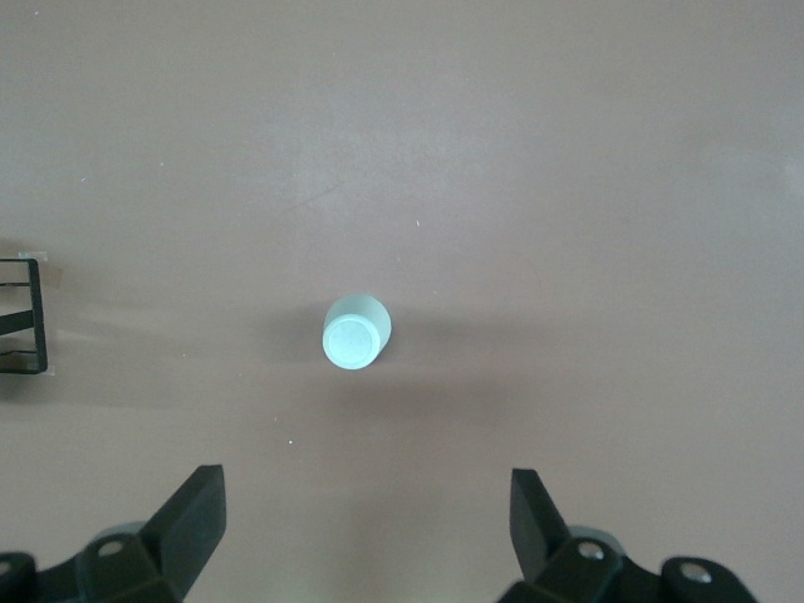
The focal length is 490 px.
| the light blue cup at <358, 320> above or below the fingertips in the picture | Above. |
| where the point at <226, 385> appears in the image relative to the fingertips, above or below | Above. |
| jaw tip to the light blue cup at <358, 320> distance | 316 millimetres. |
